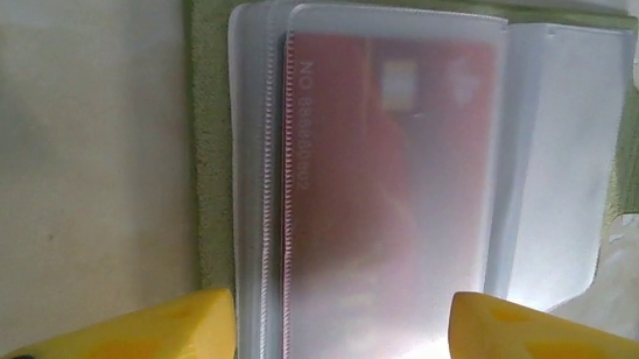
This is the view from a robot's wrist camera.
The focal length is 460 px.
<question>If the red card seen at <381, 213> were in the middle of the frame, which direction, left or right, would the camera turn to put the sleeve seen at <550, 190> there instead?</question>
<answer>right</answer>
<question>To make the red card seen at <381, 213> bump the sleeve seen at <550, 190> by a sideways shove, should the shove go leftward or rightward, as the camera sees it?</question>
<answer>rightward</answer>
